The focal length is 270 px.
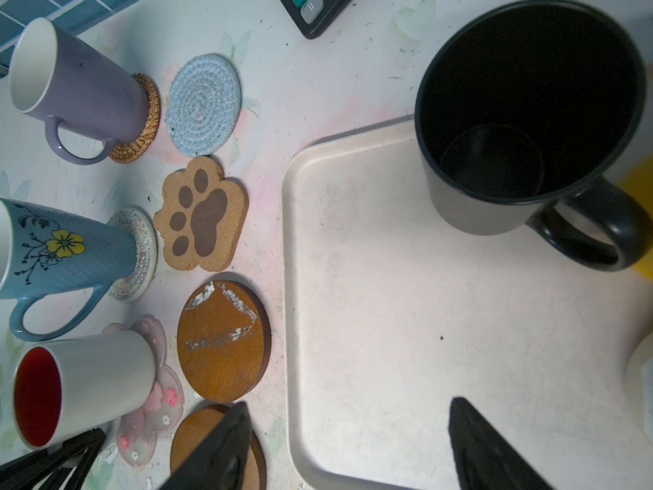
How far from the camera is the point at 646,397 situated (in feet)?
0.433

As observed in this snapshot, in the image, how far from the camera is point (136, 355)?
0.306 meters

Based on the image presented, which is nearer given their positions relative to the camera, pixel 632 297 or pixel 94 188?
pixel 632 297

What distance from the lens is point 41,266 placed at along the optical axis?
262 mm

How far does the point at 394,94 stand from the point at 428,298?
0.163 m

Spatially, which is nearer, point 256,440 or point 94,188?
point 256,440

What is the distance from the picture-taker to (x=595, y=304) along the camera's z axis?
16.2 centimetres

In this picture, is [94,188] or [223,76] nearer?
[223,76]

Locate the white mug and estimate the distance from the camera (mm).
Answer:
(87, 381), 259 mm

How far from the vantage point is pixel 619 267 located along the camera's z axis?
12.0cm

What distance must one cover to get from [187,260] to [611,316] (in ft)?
1.196

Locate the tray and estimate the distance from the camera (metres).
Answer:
[372,297], 0.224 metres

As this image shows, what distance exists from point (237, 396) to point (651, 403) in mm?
292

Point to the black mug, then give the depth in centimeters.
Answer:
(530, 128), 17.6 centimeters

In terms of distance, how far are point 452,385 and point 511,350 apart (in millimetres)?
47

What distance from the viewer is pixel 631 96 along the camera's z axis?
98 mm

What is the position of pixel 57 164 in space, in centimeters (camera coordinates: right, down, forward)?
(-40.0, -11.2, 45.0)

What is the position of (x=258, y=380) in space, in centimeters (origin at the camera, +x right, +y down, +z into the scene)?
(-6.3, 12.0, 26.1)

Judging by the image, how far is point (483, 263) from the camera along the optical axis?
0.629 feet

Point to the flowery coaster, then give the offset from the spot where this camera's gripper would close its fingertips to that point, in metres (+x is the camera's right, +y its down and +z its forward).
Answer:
(160, 395), offset (-0.191, 0.104, 0.224)

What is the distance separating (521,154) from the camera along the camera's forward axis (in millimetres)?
184
